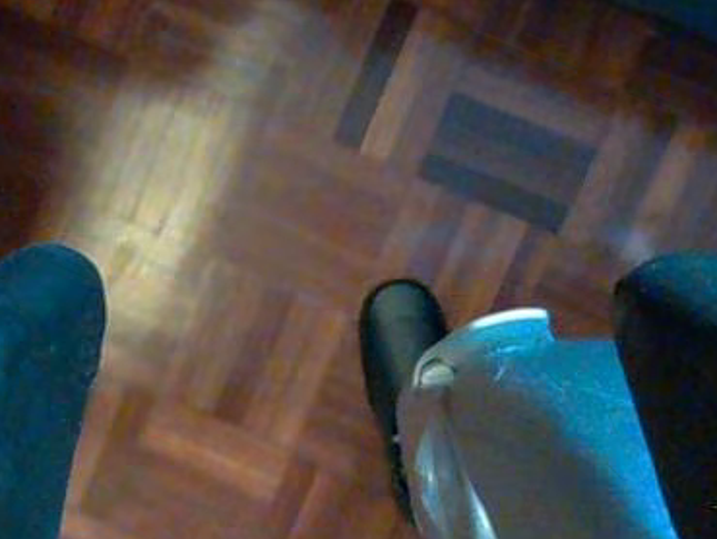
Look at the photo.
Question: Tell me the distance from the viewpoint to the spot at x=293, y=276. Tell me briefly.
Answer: The camera depth at the spot at x=293, y=276 is 25.3 in.

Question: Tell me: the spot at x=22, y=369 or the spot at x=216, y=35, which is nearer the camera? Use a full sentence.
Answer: Comparing the spot at x=22, y=369 with the spot at x=216, y=35, the nearer to the camera is the spot at x=22, y=369.

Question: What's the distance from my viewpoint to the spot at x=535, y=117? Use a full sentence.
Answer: Along the camera's viewing axis, the spot at x=535, y=117 is 24.9 in out.

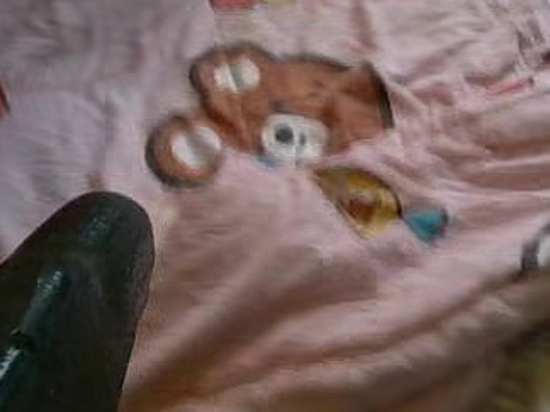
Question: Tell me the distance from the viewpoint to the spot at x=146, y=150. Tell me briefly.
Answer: The camera depth at the spot at x=146, y=150 is 21.9 in.

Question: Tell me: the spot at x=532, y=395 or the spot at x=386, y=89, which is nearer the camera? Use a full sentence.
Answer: Comparing the spot at x=532, y=395 with the spot at x=386, y=89, the nearer to the camera is the spot at x=532, y=395.

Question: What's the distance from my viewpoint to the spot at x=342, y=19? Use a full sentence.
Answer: Along the camera's viewing axis, the spot at x=342, y=19 is 25.9 in out.

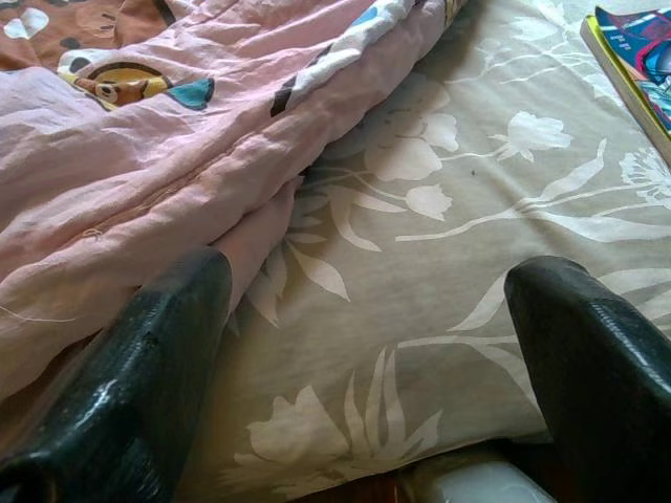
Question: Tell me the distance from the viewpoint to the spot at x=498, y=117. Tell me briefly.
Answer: The camera depth at the spot at x=498, y=117 is 12.6 in.

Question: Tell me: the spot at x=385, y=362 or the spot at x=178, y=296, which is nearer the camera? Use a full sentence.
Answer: Comparing the spot at x=385, y=362 with the spot at x=178, y=296, the nearer to the camera is the spot at x=178, y=296.

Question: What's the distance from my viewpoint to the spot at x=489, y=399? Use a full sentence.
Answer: Along the camera's viewing axis, the spot at x=489, y=399 is 9.7 in out.

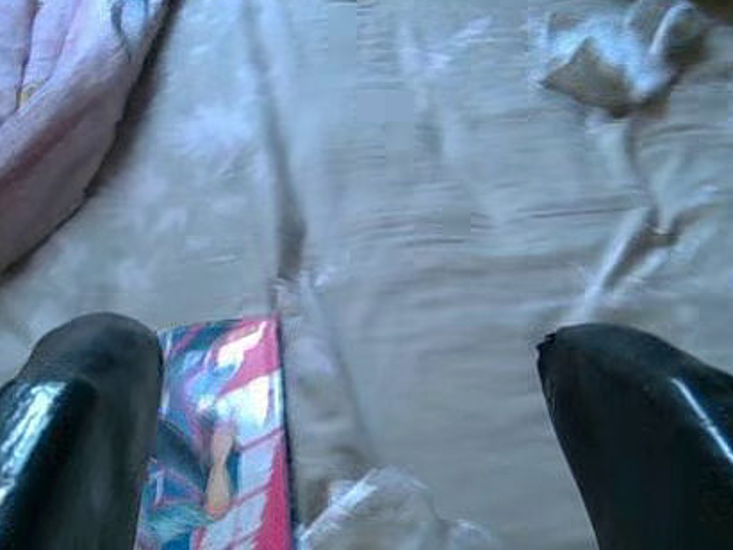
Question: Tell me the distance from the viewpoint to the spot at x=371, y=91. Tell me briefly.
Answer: The camera depth at the spot at x=371, y=91 is 28.8 in.

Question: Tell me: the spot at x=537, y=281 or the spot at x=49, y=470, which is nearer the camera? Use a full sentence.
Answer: Comparing the spot at x=537, y=281 with the spot at x=49, y=470, the nearer to the camera is the spot at x=49, y=470.

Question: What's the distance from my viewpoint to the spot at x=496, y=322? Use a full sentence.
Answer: Along the camera's viewing axis, the spot at x=496, y=322 is 19.8 in out.

